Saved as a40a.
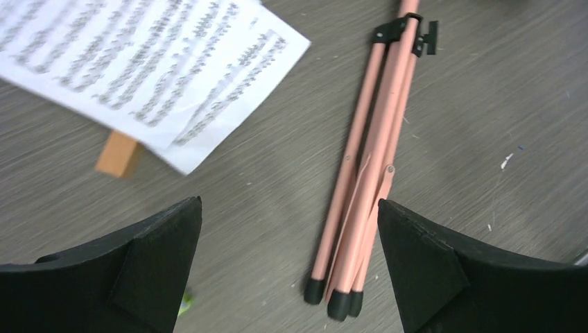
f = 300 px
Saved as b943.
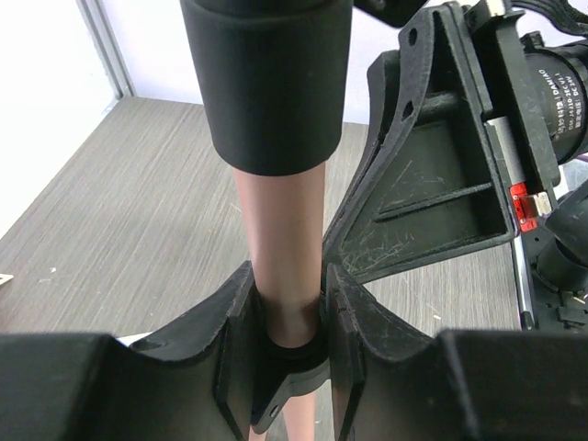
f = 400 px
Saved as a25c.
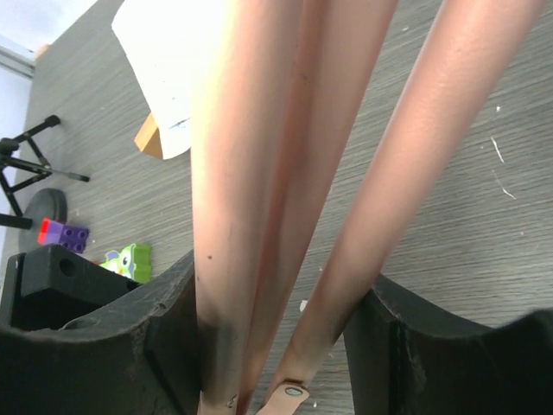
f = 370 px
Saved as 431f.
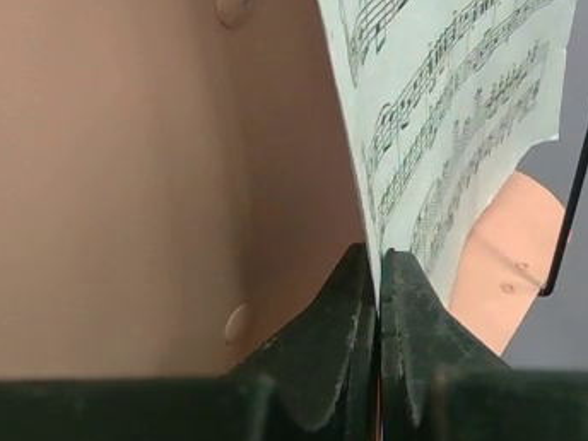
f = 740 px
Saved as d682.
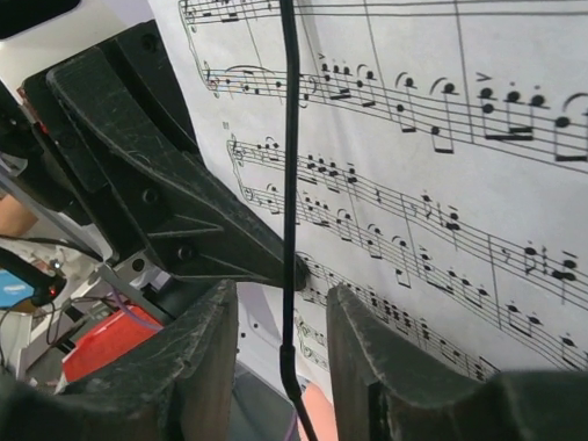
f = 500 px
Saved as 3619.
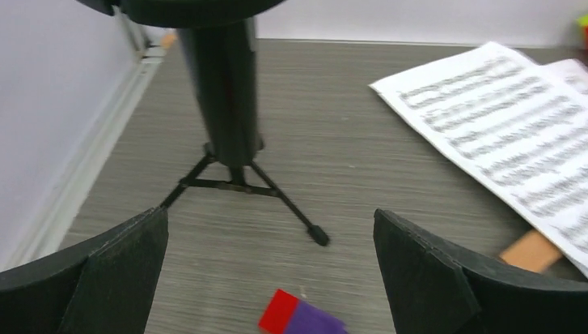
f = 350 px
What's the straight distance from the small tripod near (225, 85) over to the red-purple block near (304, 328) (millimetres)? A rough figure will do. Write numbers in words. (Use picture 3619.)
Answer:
One hundred seventy-seven millimetres.
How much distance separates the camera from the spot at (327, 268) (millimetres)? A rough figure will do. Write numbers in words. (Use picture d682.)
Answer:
One hundred sixty-one millimetres.
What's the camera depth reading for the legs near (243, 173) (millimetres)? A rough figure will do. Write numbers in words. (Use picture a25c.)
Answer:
Sixty-seven millimetres.
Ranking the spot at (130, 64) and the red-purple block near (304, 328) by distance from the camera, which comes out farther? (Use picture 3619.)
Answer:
The spot at (130, 64).
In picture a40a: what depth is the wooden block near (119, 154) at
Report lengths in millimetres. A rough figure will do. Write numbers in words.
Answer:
Two hundred eighty-two millimetres.
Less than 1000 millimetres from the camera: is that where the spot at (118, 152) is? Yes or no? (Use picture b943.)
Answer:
Yes.
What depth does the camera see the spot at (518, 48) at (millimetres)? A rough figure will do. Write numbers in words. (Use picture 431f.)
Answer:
Two hundred nineteen millimetres.
